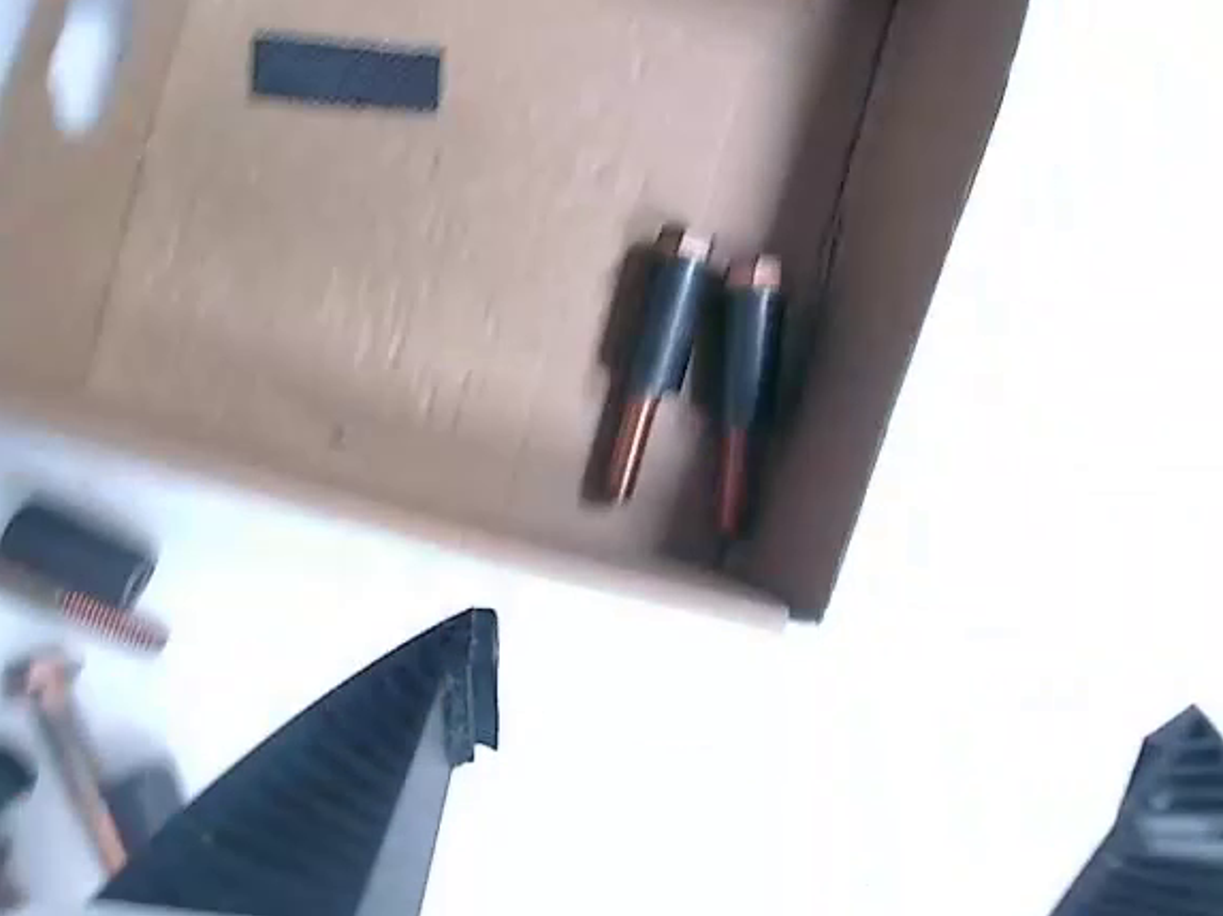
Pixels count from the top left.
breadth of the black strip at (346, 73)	0.017 m
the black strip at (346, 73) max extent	0.049 m
